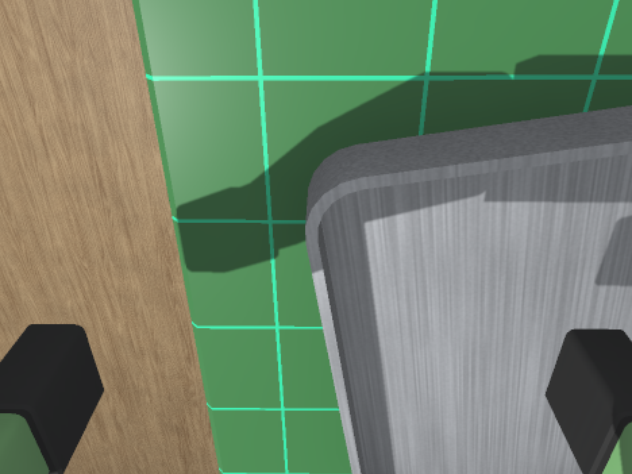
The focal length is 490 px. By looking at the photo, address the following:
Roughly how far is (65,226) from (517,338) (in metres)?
0.970

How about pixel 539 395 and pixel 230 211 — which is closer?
pixel 230 211

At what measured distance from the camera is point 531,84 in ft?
0.312

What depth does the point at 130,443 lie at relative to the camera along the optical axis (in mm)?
1285

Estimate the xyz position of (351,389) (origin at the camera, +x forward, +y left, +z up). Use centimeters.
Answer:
(13.7, -1.0, -4.3)

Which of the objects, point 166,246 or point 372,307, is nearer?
point 372,307

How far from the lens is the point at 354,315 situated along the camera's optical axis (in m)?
0.123

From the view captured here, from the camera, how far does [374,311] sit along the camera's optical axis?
0.401ft

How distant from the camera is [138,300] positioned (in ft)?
3.379

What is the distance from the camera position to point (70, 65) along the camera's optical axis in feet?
2.550

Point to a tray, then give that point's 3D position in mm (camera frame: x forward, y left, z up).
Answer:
(482,288), at (118, -40, -12)

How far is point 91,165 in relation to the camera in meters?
0.869

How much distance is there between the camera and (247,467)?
0.533 ft

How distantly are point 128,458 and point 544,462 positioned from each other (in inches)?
55.12

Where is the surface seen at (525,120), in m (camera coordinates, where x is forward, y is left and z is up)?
(0.099, -0.043, 0.024)

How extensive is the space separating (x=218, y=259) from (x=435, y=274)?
52mm

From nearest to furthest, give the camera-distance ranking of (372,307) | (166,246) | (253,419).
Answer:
(372,307) < (253,419) < (166,246)

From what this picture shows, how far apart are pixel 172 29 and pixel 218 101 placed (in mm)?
15
